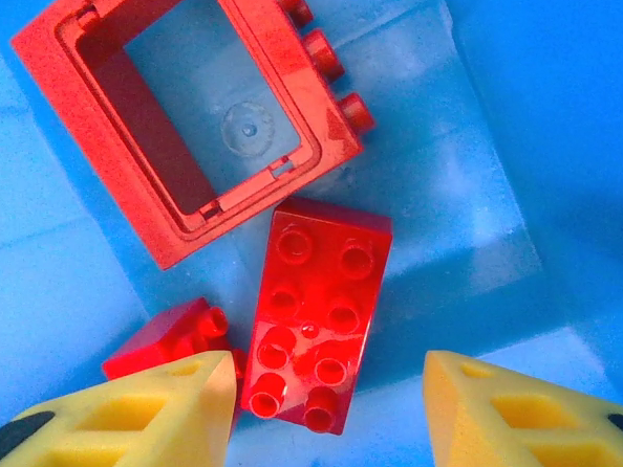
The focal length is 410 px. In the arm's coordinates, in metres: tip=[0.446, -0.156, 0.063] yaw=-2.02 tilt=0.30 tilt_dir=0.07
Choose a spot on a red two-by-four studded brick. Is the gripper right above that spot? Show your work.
Red two-by-four studded brick: pixel (316, 313)
Where the gripper would land: (338, 339)
Offset right in the image ≈ -0.007 m
Offset up in the image ≈ 0.007 m
Image right, in the arm's axes = (cos(yaw), sin(yaw)) = (cos(-2.02), sin(-2.02)) = (-0.434, -0.901)
Image up, in the arm's axes = (-sin(yaw), cos(yaw)) = (0.901, -0.434)
Move = offset right × image right + offset up × image up = -0.007 × (-0.434, -0.901) + 0.007 × (0.901, -0.434) = (0.009, 0.003) m
Target = tip + move = (0.446, -0.156) + (0.009, 0.003) = (0.455, -0.153) m
Distance to move = √(0.009² + 0.003²) = 0.009 m
Lined up (within 0.02 m)? 0.009 < 0.02, so yes
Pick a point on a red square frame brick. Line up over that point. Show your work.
Red square frame brick: pixel (197, 103)
Where the gripper would land: (338, 339)
Offset right in the image ≈ -0.044 m
Offset up in the image ≈ 0.063 m
Image right, in the arm's axes = (cos(yaw), sin(yaw)) = (cos(-2.02), sin(-2.02)) = (-0.434, -0.901)
Image up, in the arm's axes = (-sin(yaw), cos(yaw)) = (0.901, -0.434)
Move = offset right × image right + offset up × image up = -0.044 × (-0.434, -0.901) + 0.063 × (0.901, -0.434) = (0.076, 0.012) m
Target = tip + move = (0.446, -0.156) + (0.076, 0.012) = (0.522, -0.144) m
Distance to move = √(0.076² + 0.012²) = 0.077 m
Lined up to begin with (within 0.02 m)? 0.077 ≥ 0.02, so no
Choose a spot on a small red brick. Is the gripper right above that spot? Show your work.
Small red brick: pixel (175, 336)
Where the gripper would land: (338, 339)
Offset right in the image ≈ -0.046 m
Offset up in the image ≈ -0.002 m
Image right, in the arm's axes = (cos(yaw), sin(yaw)) = (cos(-2.02), sin(-2.02)) = (-0.434, -0.901)
Image up, in the arm's axes = (-sin(yaw), cos(yaw)) = (0.901, -0.434)
Move = offset right × image right + offset up × image up = -0.046 × (-0.434, -0.901) + (-0.002) × (0.901, -0.434) = (0.018, 0.042) m
Target = tip + move = (0.446, -0.156) + (0.018, 0.042) = (0.464, -0.114) m
Distance to move = √(0.018² + 0.042²) = 0.046 m
Lined up (within 0.02 m)? 0.046 ≥ 0.02, so no
